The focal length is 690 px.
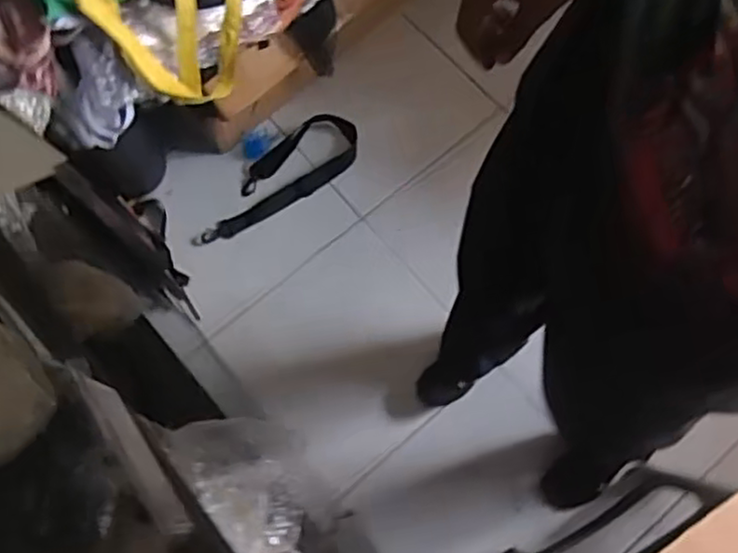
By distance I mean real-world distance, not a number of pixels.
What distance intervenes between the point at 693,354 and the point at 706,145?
60.3cm

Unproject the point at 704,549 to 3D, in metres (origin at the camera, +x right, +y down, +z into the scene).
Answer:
(0.281, 0.229, 0.570)

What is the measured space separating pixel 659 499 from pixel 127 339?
819mm

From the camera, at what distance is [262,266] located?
4.587 feet

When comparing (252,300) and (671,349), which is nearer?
(671,349)

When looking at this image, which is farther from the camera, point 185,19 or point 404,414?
point 404,414

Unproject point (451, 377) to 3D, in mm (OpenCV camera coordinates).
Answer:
(150, 184, 1249)

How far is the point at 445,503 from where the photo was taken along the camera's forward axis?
1224 millimetres

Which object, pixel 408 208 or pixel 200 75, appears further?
pixel 408 208

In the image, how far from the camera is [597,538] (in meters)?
1.036

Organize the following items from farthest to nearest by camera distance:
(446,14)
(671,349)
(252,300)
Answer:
(446,14)
(252,300)
(671,349)

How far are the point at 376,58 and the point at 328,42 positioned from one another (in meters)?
0.156

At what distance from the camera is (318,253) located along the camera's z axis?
1402mm

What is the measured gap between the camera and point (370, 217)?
141.2cm

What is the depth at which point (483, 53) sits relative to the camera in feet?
1.750

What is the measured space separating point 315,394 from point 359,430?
102 mm

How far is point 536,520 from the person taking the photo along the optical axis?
3.982 ft

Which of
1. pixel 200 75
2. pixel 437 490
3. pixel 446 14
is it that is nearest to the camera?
pixel 200 75

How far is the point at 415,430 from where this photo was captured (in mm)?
1242

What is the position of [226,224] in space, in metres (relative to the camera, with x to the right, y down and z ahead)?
(-0.291, -0.106, 1.421)

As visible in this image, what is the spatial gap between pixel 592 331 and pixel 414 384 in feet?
1.394

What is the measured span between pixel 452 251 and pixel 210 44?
24.78 inches

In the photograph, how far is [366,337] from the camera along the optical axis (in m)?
1.426
